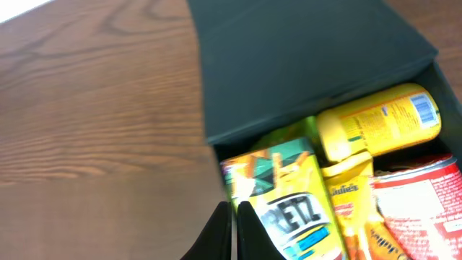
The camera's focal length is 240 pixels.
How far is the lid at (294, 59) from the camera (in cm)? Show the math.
Actual size ≈ 21.0 cm
Opposite edges: (202, 72), (427, 42)
Apparent size = √((427 − 202)² + (72 − 42)²) = 227 px
Depth = focal length × actual size / apparent size = 240 × 21.0 / 227 = 22.2 cm
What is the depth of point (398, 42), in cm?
18.5
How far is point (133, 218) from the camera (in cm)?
33.6
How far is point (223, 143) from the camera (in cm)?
22.7
